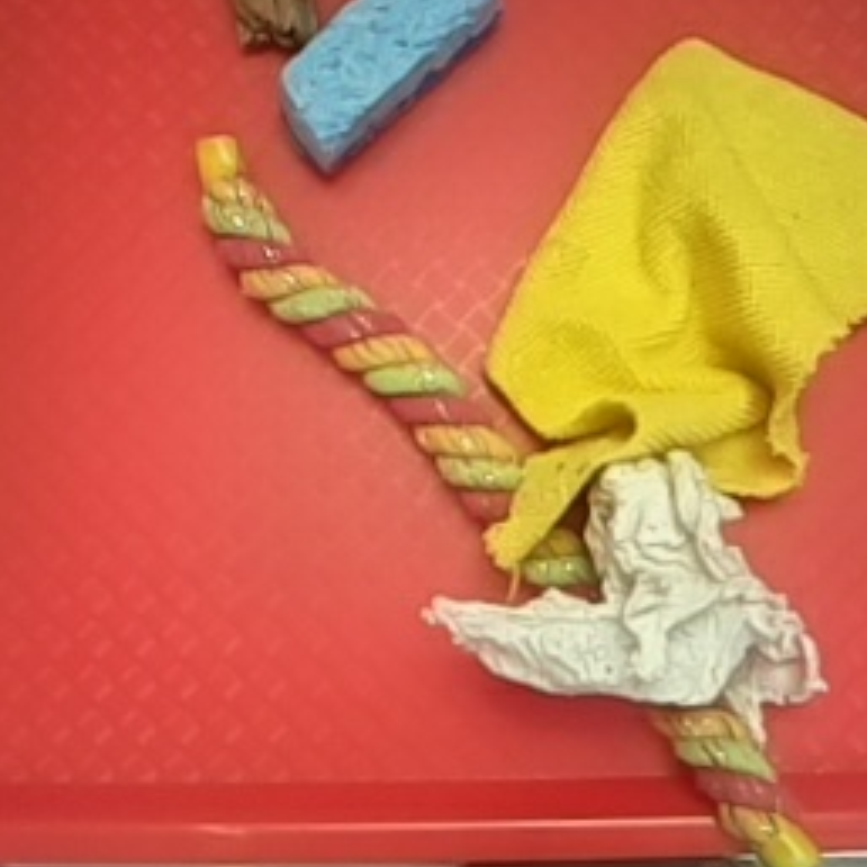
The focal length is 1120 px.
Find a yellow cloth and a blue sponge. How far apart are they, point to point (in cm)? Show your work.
Yellow cloth: at (730, 264), depth ≈ 27.3 cm
Blue sponge: at (389, 35), depth ≈ 28.3 cm
Gap across the image ≈ 10.5 cm
Depth gap = 28.3 - 27.3 = 1.0 cm
Distance = sqrt(gap across the image^2 + depth gap^2) = sqrt(10.5^2 + 1.0^2) = 10.5 cm
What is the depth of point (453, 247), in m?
0.297
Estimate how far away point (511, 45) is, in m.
0.303
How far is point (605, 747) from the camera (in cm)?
28.6
